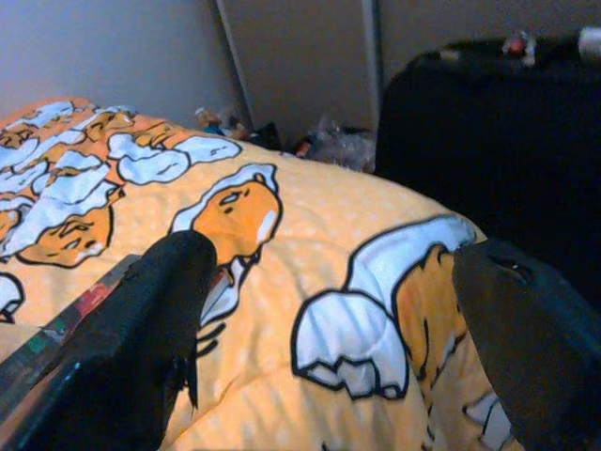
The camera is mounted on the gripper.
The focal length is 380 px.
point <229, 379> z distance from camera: 287 mm
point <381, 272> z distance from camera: 352 mm
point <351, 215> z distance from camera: 414 mm
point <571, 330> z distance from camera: 63 mm
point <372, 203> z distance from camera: 431 mm
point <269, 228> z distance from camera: 403 mm
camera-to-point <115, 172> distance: 608 mm
